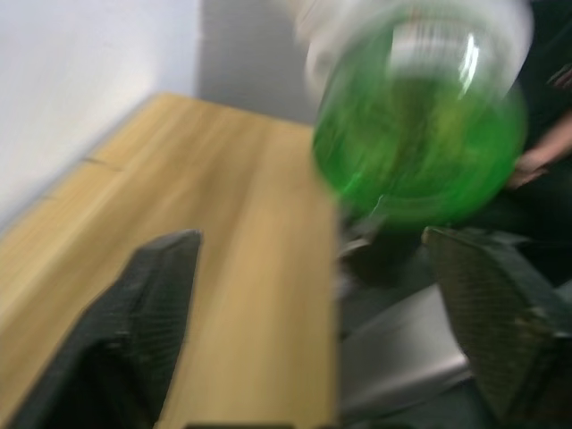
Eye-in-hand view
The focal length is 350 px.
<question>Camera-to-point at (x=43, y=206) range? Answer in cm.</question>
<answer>33.8 centimetres</answer>
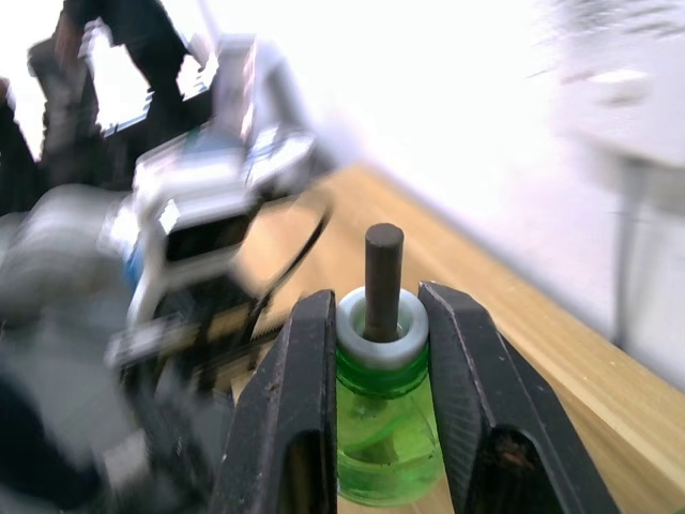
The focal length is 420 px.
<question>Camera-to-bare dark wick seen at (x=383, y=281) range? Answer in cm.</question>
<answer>8.0 centimetres</answer>
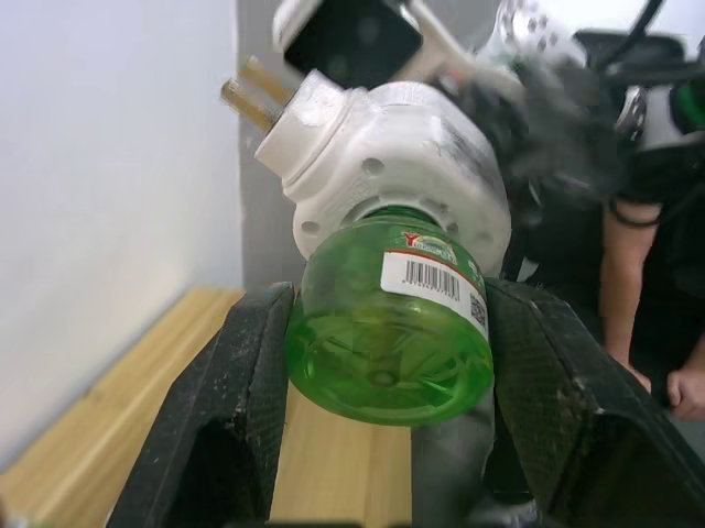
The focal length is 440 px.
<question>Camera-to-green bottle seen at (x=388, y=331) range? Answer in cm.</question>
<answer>7.8 centimetres</answer>
